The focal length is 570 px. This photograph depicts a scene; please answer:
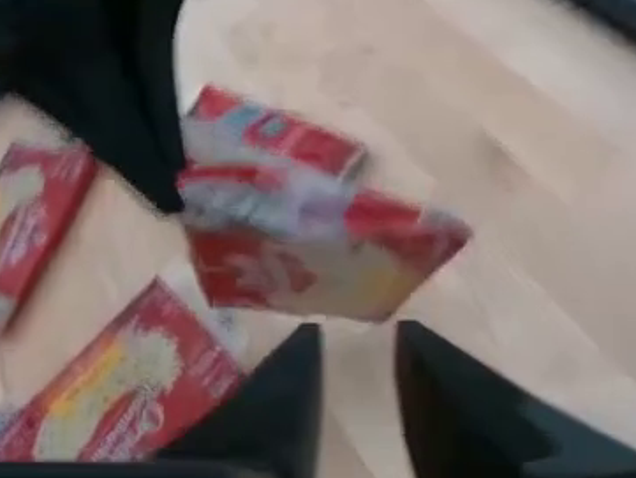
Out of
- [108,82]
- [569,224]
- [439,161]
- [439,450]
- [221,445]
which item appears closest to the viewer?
[221,445]

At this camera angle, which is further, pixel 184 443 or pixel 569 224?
pixel 569 224

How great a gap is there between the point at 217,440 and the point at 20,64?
0.152 metres

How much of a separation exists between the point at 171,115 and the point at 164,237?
0.806 feet

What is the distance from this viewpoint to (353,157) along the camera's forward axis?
0.394 m

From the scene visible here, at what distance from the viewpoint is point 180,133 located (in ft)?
0.618

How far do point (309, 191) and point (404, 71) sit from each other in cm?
26.8

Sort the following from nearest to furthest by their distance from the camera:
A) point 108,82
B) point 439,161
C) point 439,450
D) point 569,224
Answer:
point 439,450 → point 108,82 → point 569,224 → point 439,161

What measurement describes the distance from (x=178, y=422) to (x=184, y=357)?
40mm

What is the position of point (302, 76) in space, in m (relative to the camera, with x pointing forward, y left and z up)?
(0.456, 0.013, 0.129)

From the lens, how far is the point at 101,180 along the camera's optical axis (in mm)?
464

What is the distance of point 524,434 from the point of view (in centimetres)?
6.3

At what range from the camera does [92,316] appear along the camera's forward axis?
1.323 feet

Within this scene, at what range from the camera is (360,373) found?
33.5 centimetres

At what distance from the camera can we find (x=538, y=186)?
359 millimetres

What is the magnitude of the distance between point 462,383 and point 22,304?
1.398 ft

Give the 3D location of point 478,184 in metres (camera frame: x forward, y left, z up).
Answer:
(0.371, -0.103, 0.035)

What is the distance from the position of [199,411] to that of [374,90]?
259mm

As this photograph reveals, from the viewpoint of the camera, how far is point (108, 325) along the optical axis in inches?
14.95

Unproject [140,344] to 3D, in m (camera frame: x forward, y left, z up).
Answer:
(0.365, 0.116, -0.069)

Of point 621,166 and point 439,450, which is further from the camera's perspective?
point 621,166

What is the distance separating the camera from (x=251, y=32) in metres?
0.496

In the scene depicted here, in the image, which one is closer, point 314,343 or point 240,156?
point 314,343
